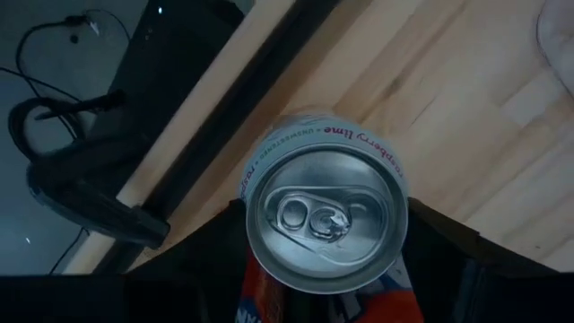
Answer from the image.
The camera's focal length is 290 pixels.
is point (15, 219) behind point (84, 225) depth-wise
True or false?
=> True
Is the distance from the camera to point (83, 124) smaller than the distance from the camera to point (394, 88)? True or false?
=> False
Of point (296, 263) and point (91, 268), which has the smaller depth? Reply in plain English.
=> Should be point (296, 263).
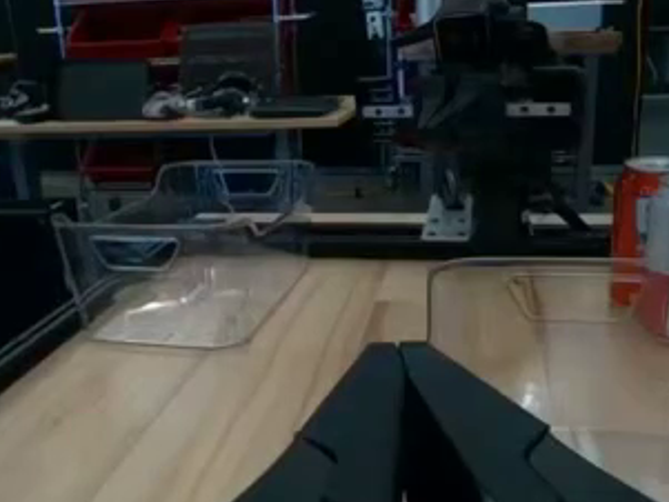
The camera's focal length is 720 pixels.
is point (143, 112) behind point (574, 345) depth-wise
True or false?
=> True
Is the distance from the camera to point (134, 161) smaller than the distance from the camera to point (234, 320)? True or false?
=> False
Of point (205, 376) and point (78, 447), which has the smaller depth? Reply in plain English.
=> Should be point (78, 447).
